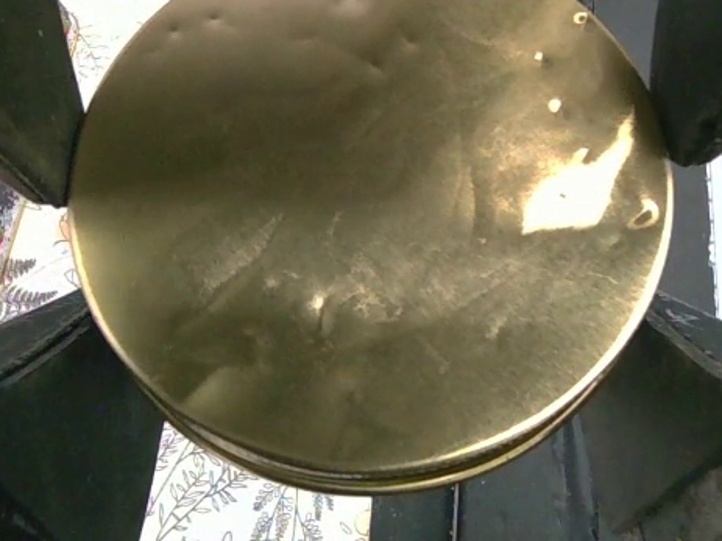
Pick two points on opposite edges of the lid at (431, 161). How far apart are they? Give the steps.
True span ≈ 7.9 cm
Endpoints: (141, 382), (605, 29)
Apparent span = √((605 − 141)² + (382 − 29)²) = 583 px
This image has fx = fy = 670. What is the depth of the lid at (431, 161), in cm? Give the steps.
Depth = focal length × true span ÷ apparent span = 670 × 7.9 ÷ 583 = 9.1 cm
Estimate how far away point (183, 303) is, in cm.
8.3
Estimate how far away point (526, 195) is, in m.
0.088
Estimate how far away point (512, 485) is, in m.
0.301
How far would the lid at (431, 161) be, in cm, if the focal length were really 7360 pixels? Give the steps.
Depth = focal length × true span ÷ apparent span = 7360 × 7.9 ÷ 583 = 99.7 cm
